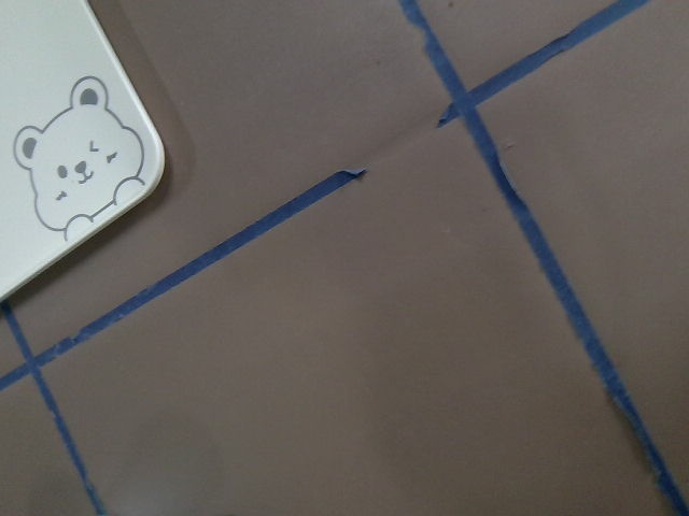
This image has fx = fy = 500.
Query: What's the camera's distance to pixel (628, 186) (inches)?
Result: The depth is 11.4 in.
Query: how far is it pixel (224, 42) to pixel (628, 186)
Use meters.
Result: They're about 0.280 m apart.
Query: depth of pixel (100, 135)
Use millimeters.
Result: Around 380 mm.
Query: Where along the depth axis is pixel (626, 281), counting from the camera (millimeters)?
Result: 292 mm.
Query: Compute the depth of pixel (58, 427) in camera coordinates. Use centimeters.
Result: Its depth is about 41.2 cm.
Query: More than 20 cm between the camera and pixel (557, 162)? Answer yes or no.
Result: Yes.
